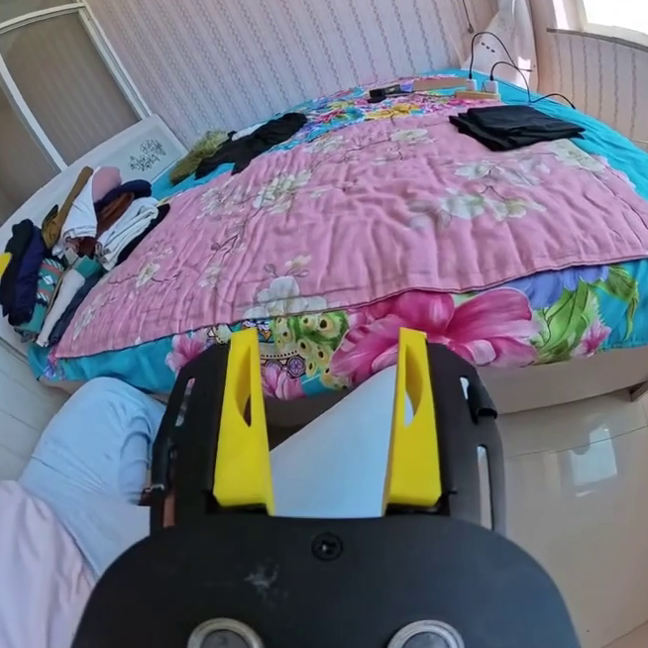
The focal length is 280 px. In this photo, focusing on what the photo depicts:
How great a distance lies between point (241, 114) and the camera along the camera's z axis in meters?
1.54

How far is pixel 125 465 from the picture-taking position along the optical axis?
33.2 centimetres

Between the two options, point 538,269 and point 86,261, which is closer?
point 538,269

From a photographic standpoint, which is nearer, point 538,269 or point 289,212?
point 538,269

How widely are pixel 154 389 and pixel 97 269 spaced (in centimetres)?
67.5

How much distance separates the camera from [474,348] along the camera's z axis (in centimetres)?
26.3

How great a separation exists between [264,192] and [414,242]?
0.46 m

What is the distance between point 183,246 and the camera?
59.9cm

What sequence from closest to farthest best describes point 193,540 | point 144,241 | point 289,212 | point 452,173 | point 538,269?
point 193,540 → point 538,269 → point 452,173 → point 289,212 → point 144,241

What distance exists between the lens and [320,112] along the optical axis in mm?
1065

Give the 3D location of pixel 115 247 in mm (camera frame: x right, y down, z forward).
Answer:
(-685, -253, 746)

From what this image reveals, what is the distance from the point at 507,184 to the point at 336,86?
1636 mm

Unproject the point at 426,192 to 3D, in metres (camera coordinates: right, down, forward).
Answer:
(0.154, -0.199, 0.377)

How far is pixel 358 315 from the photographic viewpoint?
12.41 inches

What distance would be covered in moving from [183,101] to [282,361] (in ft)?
7.00

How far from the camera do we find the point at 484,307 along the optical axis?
261 mm

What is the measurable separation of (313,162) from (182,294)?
1.457 ft

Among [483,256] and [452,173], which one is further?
[452,173]

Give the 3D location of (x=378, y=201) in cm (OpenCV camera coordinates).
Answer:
(8.2, -18.9, 40.1)

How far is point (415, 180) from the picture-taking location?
1.341 feet

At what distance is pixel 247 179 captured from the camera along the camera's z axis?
732 millimetres

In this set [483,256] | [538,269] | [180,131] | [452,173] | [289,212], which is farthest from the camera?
[180,131]

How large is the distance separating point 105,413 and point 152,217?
2.336 feet
